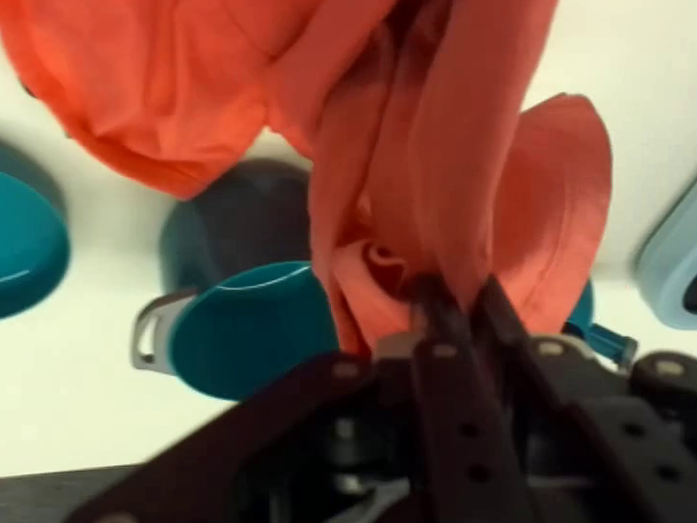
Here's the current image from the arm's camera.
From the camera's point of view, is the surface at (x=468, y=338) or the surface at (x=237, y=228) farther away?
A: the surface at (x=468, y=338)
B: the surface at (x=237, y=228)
B
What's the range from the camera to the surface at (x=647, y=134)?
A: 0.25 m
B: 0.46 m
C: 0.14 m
B
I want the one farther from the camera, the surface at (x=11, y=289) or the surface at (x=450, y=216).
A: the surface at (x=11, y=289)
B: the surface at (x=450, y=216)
A
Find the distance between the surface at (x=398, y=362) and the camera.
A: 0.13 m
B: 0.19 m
A
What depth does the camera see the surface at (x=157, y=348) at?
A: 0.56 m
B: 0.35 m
B
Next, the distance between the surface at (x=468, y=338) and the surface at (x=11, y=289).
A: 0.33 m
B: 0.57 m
A
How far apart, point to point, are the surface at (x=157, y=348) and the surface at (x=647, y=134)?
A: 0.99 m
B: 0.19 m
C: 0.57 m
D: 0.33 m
D
